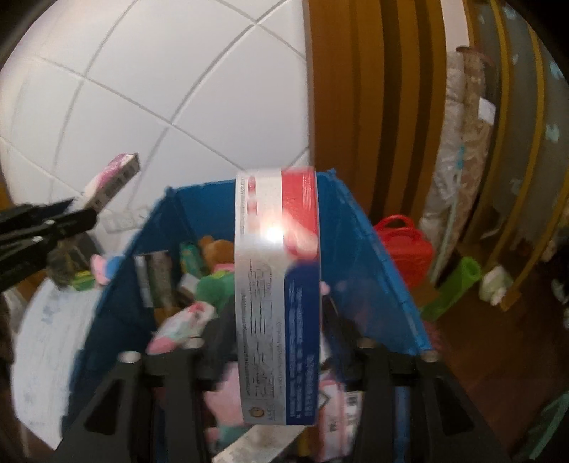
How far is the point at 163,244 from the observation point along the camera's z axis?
411mm

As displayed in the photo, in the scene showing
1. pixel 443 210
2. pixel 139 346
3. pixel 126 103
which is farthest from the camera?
pixel 443 210

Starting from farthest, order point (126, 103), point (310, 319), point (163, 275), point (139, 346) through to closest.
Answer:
point (126, 103) → point (163, 275) → point (139, 346) → point (310, 319)

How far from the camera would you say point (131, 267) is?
0.982 feet

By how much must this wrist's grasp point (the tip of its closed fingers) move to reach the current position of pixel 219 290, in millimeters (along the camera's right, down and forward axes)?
(-85, 28, 160)

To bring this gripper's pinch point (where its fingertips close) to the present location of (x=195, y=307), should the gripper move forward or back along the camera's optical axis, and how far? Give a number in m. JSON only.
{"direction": "forward", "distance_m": 0.133}

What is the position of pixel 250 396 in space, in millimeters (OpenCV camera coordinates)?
(-14, 72, 84)

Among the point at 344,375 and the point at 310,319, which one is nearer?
the point at 344,375

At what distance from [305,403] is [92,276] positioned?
896 millimetres

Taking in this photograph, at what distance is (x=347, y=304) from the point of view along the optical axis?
37.1 cm

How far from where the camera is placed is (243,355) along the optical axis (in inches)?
3.50

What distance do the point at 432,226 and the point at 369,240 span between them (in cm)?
79.0

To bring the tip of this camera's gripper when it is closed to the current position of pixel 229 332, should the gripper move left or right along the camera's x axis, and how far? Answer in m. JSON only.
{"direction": "left", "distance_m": 0.023}

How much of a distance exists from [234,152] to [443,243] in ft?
3.302

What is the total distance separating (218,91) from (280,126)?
0.234m

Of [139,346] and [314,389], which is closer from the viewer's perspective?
[314,389]

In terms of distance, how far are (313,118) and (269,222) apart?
0.587m

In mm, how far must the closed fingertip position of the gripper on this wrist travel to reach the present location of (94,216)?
165

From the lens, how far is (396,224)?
2.454ft

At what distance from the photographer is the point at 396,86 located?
45.5cm

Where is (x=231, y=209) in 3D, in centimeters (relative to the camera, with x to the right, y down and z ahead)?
(-12.1, -8.4, 53.4)

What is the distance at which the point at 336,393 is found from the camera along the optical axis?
21.6 cm

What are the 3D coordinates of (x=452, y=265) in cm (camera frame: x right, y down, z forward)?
(97.2, 12.6, 96.0)

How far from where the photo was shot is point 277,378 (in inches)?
3.35

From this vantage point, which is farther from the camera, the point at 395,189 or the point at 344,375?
the point at 395,189

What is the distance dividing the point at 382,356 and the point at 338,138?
0.640 m

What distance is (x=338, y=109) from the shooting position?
526mm
